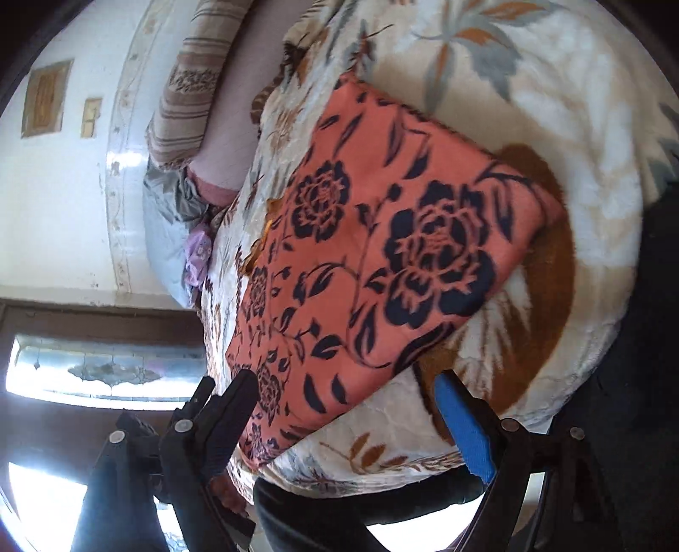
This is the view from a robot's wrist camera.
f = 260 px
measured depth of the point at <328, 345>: 17.3 centimeters
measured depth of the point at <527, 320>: 9.8 centimeters
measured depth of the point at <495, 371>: 11.2 centimeters
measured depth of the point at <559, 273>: 8.4 centimeters
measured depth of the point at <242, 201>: 60.4 centimeters
